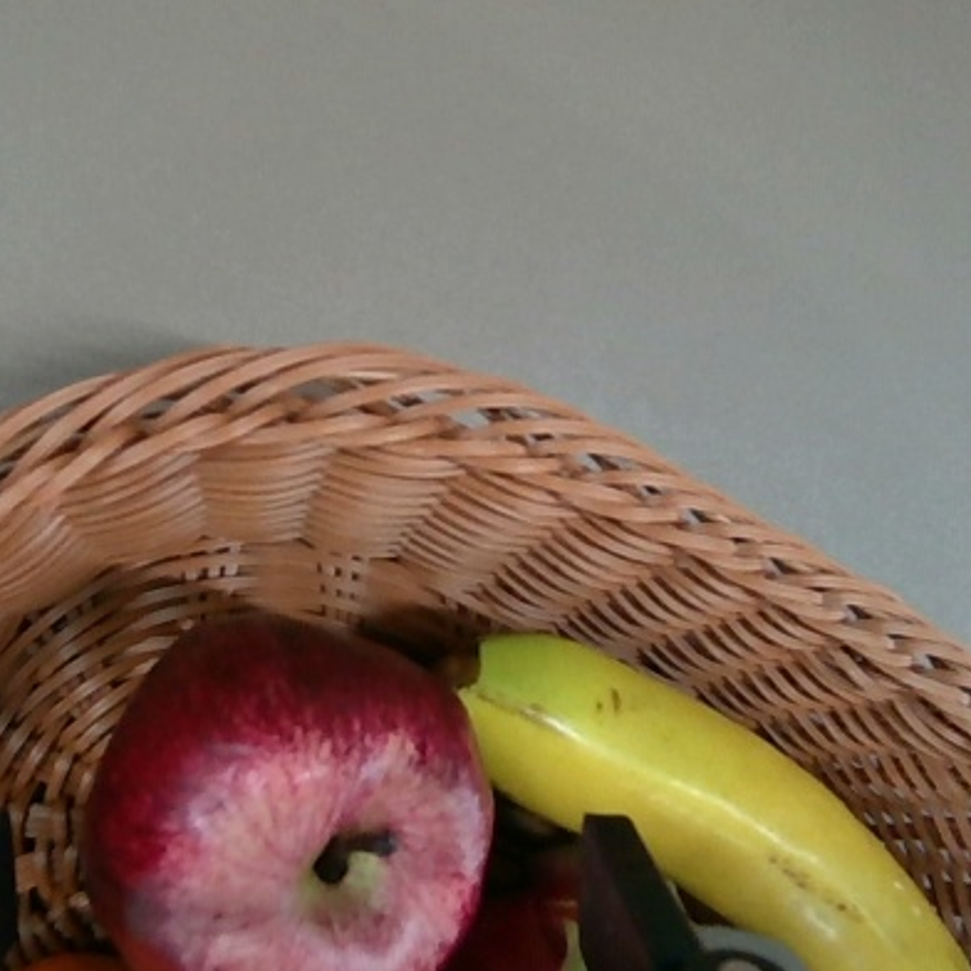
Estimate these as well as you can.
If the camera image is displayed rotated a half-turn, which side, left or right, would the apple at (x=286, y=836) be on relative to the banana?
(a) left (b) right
(b)
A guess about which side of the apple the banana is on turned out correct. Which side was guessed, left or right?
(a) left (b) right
(b)
